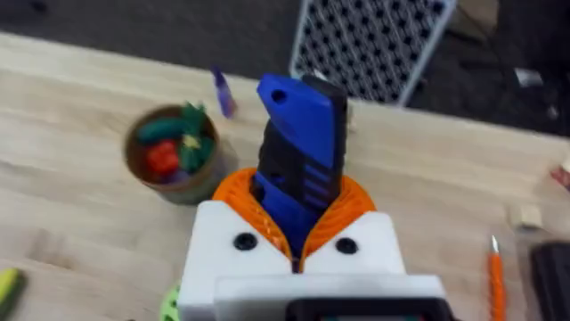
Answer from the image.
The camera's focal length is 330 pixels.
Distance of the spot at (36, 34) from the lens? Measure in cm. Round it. ~195 cm
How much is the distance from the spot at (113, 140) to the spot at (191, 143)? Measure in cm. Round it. ~21 cm
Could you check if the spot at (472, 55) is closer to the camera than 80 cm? no
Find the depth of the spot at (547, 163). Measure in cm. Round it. ~58 cm
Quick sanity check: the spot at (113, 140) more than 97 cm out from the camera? no
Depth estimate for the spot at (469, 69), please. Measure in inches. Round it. ~73 in
